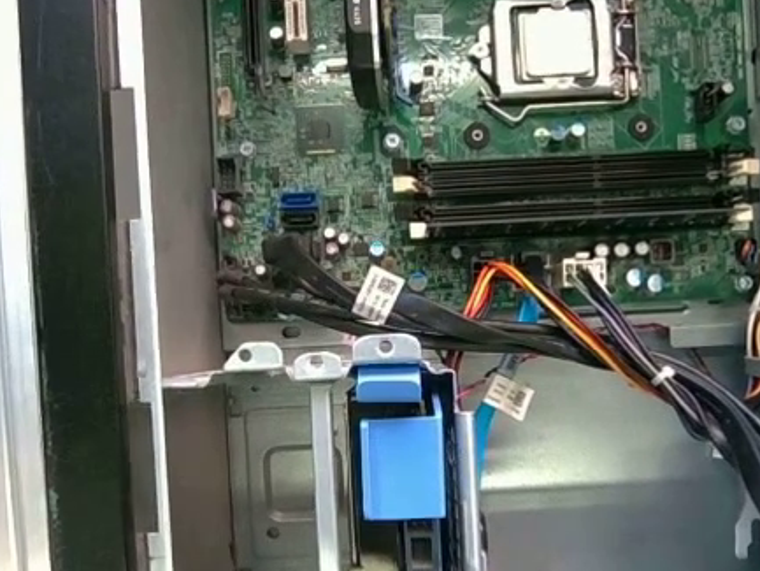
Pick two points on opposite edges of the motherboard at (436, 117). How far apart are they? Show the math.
True size ≈ 24.5 cm
Edge pixels: (215, 117), (748, 117)
Size in the image = 748 − 215 = 533 px
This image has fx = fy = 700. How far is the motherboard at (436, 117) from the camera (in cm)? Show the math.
Distance from the camera = focal length × true size ÷ size in the image = 700 × 24.5 ÷ 533 = 32.2 cm
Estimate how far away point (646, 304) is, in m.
0.319
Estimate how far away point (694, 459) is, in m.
0.336
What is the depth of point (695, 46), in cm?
31.6
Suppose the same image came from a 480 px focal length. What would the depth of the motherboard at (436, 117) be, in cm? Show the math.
Distance from the camera = focal length × true size ÷ size in the image = 480 × 24.5 ÷ 533 = 22.1 cm
